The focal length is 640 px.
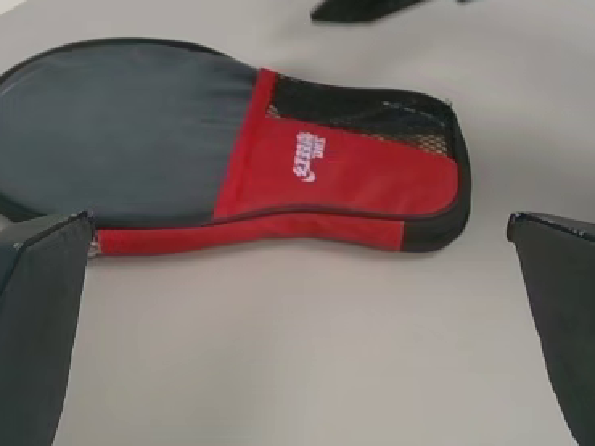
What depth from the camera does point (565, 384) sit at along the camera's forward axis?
9.1 centimetres

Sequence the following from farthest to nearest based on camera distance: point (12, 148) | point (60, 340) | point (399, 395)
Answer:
1. point (12, 148)
2. point (399, 395)
3. point (60, 340)

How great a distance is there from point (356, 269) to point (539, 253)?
220 mm

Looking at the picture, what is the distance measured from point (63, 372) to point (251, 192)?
0.242 metres

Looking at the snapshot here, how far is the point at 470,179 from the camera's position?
1.137ft

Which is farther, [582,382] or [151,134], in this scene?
[151,134]

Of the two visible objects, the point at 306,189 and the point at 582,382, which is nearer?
the point at 582,382

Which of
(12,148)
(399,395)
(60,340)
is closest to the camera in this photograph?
(60,340)

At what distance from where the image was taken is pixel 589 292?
0.279 feet

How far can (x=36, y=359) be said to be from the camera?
0.076m

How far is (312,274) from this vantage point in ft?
1.035

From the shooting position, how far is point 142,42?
1.419 ft

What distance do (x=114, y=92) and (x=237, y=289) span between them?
169mm

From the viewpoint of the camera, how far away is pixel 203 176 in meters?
0.340

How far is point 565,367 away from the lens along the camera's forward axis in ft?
0.300

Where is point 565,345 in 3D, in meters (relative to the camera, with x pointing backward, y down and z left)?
(-0.091, 0.017, -0.037)

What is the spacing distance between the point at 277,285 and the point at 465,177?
11.6 centimetres

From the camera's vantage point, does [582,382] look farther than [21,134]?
No

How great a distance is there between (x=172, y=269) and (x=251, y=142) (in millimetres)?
90

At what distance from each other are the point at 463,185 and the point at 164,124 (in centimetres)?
17.4

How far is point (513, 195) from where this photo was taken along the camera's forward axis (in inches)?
14.51

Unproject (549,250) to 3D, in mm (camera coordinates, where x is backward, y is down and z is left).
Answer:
(-96, 4, -37)

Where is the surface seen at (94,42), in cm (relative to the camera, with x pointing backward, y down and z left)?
(-43.0, -12.5, 14.0)
